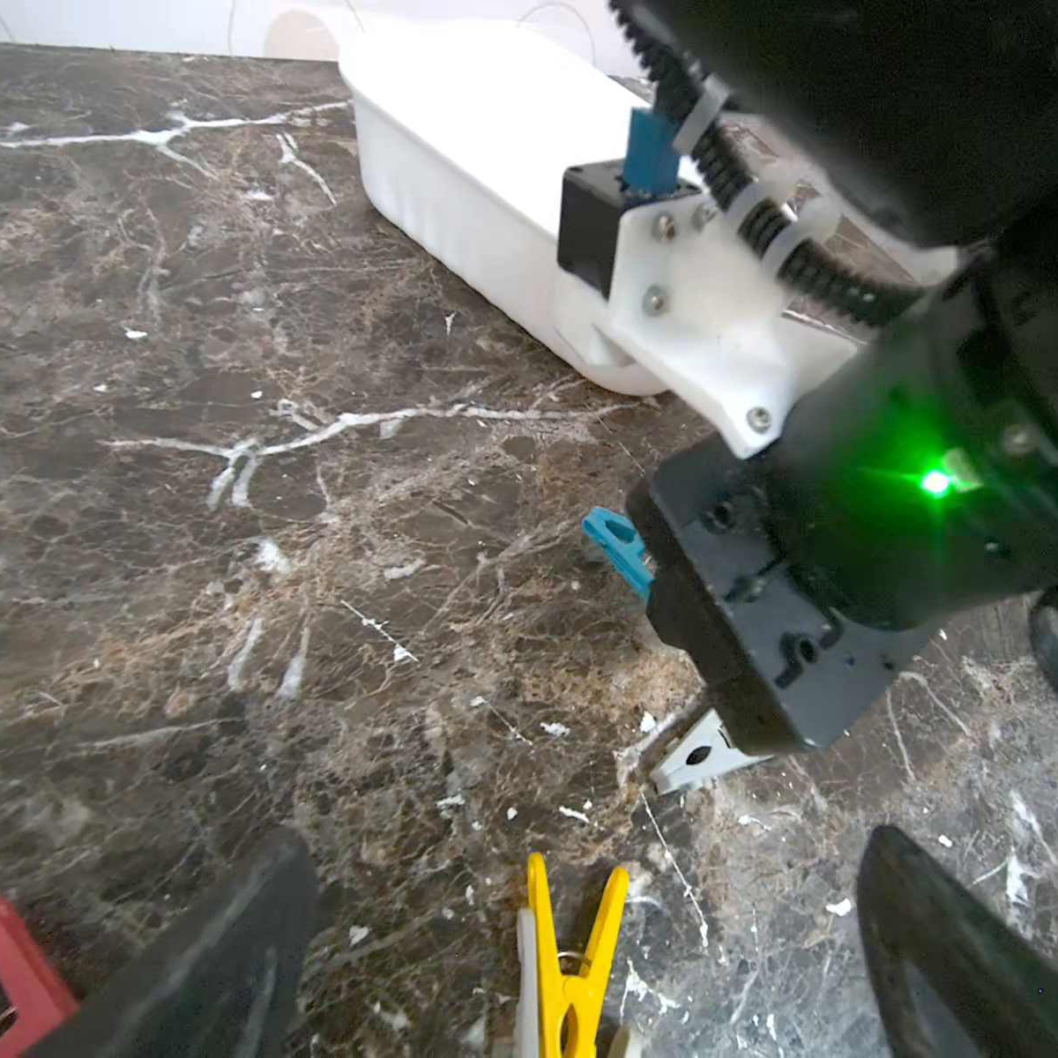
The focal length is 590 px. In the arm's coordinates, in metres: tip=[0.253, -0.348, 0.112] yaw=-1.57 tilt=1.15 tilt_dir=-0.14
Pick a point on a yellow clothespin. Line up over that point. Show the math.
Yellow clothespin: at (570, 995)
Spot straight below the gripper: (479, 931)
Error right in the image ≈ 0.024 m
Error up in the image ≈ -0.014 m
Image right, in the arm's axes = (cos(yaw), sin(yaw)) = (cos(-1.57), sin(-1.57)) = (0.001, -1.000)
Image up, in the arm's axes = (-sin(yaw), cos(yaw)) = (1.000, 0.001)
Move = error right × image right + error up × image up = 0.024 × (0.001, -1.000) + (-0.014) × (1.000, 0.001) = (-0.014, -0.024) m
Goal = tip + move = (0.253, -0.348) + (-0.014, -0.024) = (0.239, -0.372) m
Length of the move = √((-0.014)² + (-0.024)²) = 0.028 m
Already lined up (within 0.02 m)? 0.028 ≥ 0.02, so no
